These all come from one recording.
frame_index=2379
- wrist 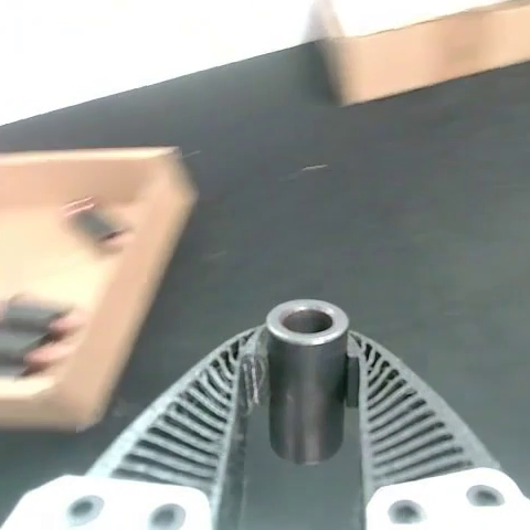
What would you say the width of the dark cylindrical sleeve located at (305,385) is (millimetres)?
19
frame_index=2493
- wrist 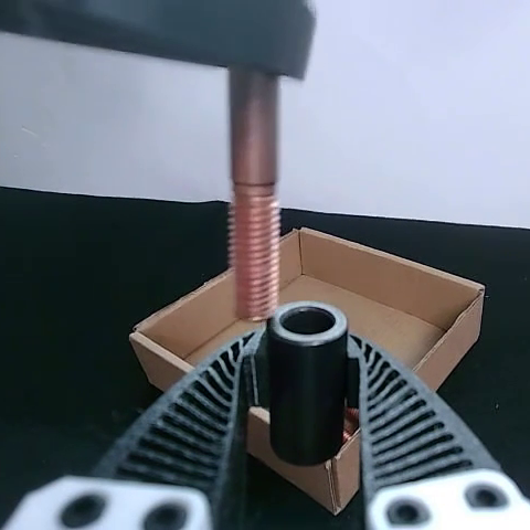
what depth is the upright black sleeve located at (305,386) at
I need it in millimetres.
115
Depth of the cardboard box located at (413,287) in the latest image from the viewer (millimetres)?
389
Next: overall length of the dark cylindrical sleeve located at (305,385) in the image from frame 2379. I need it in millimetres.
42
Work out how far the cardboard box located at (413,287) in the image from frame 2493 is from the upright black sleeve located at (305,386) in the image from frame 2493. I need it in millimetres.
282
